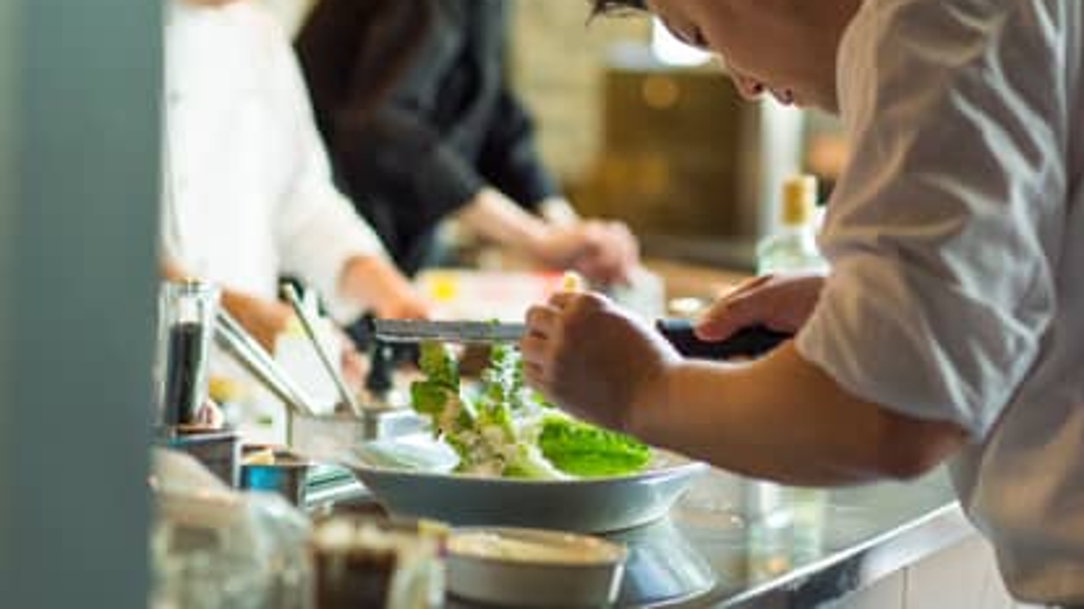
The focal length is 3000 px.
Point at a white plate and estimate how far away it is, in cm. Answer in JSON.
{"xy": [515, 495], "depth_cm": 242.2}
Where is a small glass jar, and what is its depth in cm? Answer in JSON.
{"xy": [184, 351], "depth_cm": 248.5}
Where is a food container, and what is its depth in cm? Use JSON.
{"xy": [210, 450], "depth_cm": 240.0}
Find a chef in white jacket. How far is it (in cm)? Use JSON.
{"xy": [257, 87], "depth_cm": 383.6}
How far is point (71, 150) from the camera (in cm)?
181.5
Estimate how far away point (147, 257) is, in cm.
186.7
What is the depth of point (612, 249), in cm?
417.0
